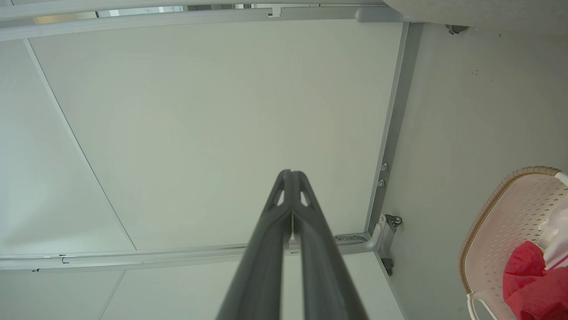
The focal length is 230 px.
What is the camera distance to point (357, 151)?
0.912 m

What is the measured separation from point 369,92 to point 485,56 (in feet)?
1.105

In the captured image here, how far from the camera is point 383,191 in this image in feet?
3.466

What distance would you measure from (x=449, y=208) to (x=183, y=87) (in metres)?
0.924

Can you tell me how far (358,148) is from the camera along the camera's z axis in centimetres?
90.6

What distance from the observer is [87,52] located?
2.246 feet

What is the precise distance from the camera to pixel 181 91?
75.8cm

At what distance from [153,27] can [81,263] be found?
113.0 centimetres

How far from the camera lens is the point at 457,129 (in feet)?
1.993

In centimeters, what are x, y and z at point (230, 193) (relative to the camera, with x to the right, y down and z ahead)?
(-23.4, 14.4, 97.9)

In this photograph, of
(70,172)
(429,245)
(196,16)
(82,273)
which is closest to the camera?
(196,16)

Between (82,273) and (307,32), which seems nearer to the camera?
(307,32)

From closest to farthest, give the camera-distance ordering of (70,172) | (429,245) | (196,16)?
(196,16) → (429,245) → (70,172)

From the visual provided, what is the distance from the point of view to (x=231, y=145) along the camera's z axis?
86.9cm

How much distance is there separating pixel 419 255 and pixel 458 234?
0.775 feet

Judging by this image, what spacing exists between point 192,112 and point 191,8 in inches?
12.68

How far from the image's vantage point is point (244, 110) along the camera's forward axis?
0.804 meters

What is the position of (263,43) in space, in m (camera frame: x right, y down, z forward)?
(-0.064, -0.366, 0.702)

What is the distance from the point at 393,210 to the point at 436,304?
0.364m

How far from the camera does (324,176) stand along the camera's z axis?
96.3 centimetres

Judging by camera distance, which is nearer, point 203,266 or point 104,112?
point 104,112

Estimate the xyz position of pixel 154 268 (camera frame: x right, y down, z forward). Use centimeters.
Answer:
(-59.2, 49.8, 101.6)

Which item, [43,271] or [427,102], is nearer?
[427,102]
